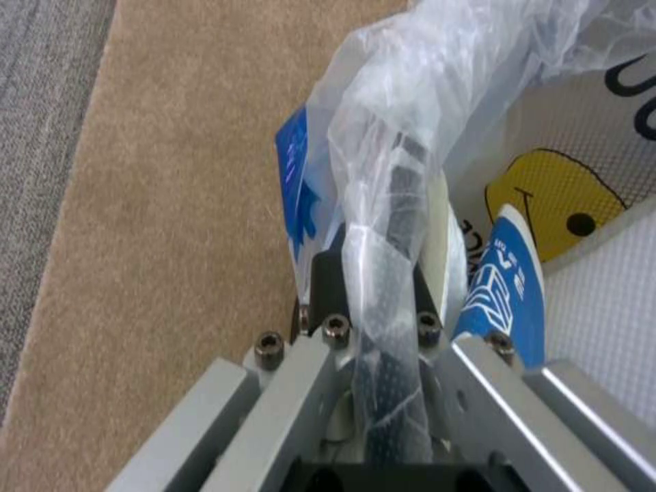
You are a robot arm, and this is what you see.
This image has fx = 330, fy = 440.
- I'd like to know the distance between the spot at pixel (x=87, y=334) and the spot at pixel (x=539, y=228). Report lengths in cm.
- 41.2 cm
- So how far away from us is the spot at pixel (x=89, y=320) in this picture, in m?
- 0.346 m
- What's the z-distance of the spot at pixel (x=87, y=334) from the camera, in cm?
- 34.1 cm
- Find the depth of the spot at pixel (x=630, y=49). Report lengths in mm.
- 133 mm
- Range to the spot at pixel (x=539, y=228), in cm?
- 21.0 cm
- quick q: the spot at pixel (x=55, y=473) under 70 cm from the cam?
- yes
